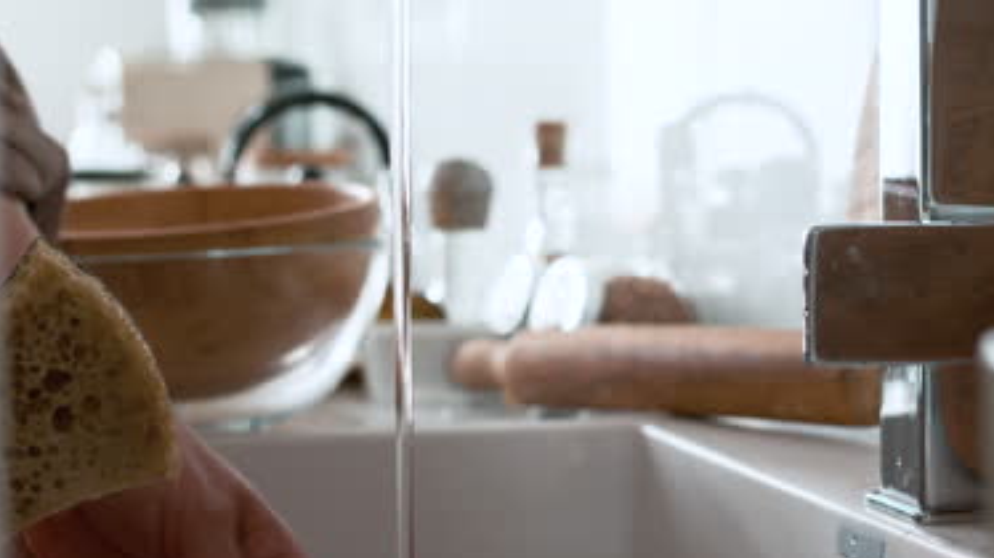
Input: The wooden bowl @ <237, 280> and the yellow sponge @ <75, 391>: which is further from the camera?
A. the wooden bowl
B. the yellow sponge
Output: A. the wooden bowl
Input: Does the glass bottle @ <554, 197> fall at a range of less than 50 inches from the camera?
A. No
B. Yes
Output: A. No
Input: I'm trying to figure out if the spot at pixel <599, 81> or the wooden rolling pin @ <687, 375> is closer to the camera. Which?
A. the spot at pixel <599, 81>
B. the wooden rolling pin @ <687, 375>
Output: B. the wooden rolling pin @ <687, 375>
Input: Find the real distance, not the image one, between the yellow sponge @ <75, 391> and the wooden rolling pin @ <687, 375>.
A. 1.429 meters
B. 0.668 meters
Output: B. 0.668 meters
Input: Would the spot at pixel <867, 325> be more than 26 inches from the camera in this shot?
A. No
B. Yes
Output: B. Yes
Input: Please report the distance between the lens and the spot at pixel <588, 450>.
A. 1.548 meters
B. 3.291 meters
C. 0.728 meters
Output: A. 1.548 meters
